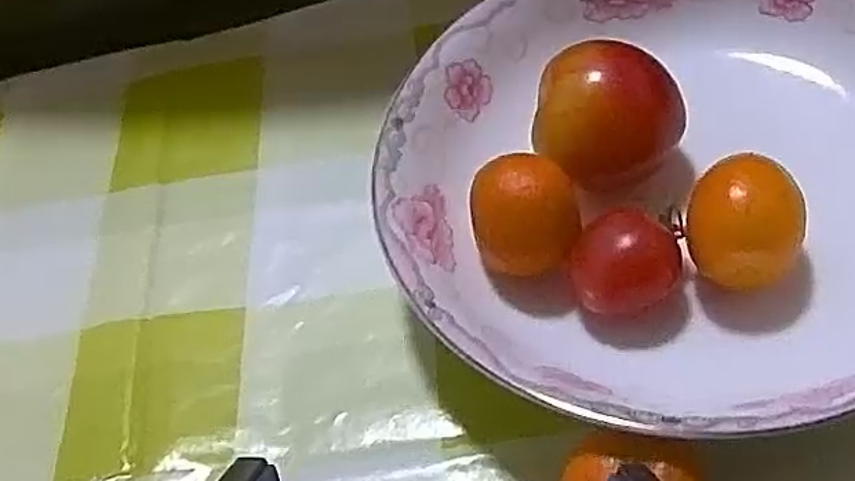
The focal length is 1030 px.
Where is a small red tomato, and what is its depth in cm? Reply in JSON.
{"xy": [628, 259], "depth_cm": 25.8}
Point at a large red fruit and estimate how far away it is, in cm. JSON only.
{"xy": [608, 110], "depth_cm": 27.6}
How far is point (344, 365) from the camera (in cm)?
28.5
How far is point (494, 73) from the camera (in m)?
0.32
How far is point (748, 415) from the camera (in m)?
0.22
